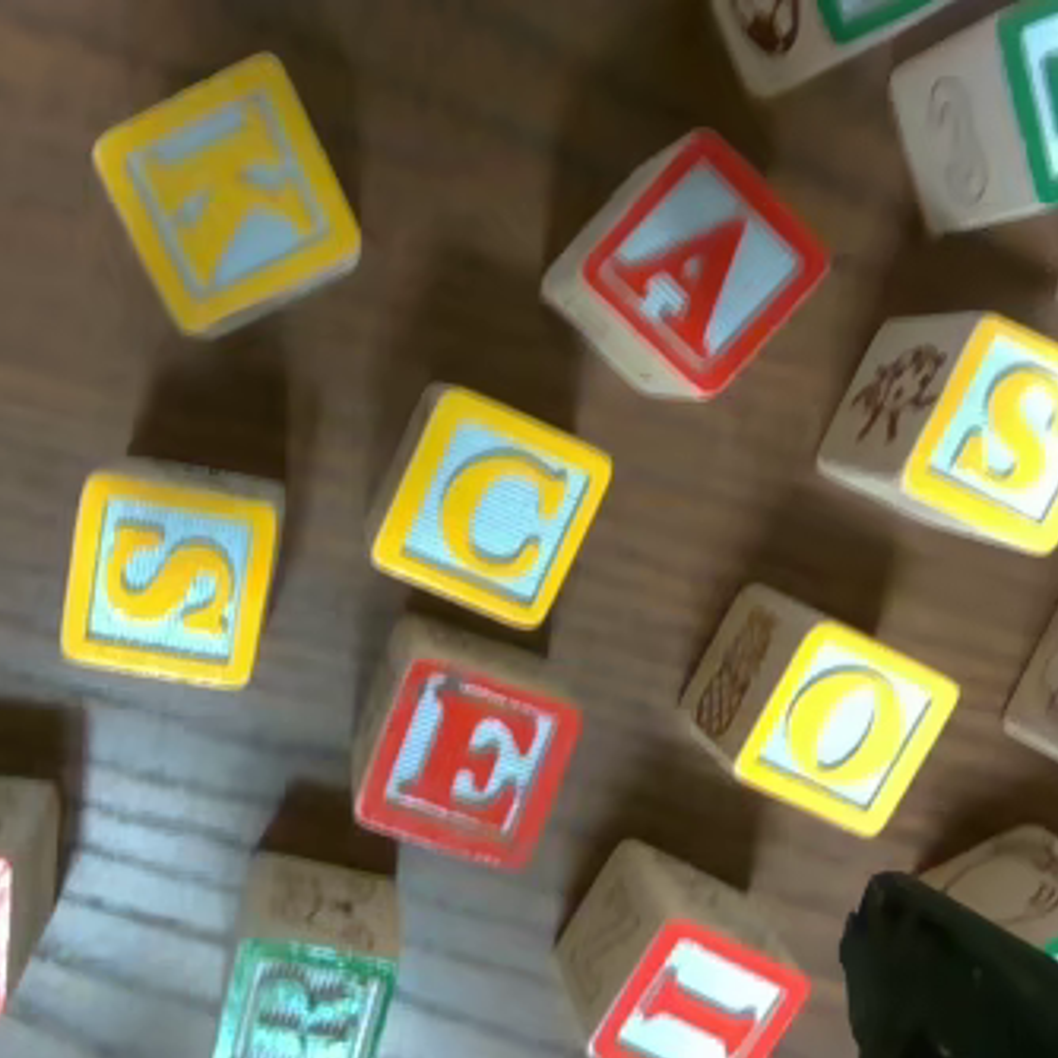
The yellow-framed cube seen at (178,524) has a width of 0.03 m.
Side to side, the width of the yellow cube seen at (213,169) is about 0.03 m.
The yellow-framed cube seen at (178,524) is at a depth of 0.16 m.
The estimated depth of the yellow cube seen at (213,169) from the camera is 0.15 m.
